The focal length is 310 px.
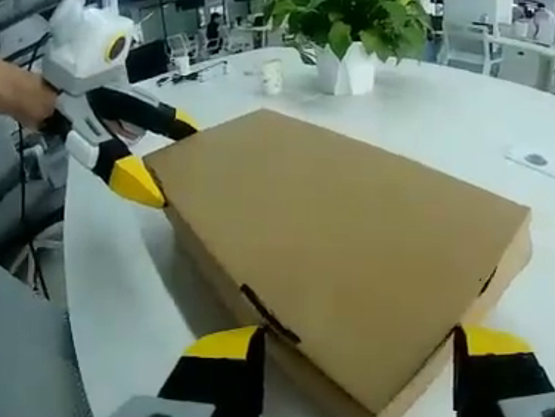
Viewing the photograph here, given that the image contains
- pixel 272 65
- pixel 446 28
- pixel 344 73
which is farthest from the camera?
pixel 446 28

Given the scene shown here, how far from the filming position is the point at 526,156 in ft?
1.18

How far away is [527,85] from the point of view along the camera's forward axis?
78.31 inches

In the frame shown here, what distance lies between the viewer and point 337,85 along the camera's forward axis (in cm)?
66.2

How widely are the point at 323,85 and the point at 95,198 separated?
21.93 inches

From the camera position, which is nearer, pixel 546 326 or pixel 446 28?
pixel 546 326

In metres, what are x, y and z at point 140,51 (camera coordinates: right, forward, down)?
(-1.208, 2.173, -1.242)

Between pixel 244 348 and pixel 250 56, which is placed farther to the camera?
pixel 250 56

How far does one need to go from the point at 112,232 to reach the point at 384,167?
329 mm

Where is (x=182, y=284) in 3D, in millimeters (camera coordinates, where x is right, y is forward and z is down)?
(-90, 272, 69)

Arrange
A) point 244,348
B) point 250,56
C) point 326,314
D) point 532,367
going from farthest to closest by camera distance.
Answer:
1. point 250,56
2. point 326,314
3. point 244,348
4. point 532,367

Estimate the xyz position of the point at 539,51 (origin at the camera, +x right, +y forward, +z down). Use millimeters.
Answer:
(2292, 1796, -1463)

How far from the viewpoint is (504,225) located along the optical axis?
0.13m

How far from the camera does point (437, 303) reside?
10.8cm

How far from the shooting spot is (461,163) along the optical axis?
36.5 centimetres

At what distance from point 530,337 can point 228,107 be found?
2.365ft

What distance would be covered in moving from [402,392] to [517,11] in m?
6.41

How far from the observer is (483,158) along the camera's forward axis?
1.201 ft

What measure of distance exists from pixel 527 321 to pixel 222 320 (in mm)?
238

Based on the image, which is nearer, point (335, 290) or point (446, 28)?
point (335, 290)

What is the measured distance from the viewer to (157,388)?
0.620ft

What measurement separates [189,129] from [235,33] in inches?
249.35

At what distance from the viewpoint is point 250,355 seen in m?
0.09
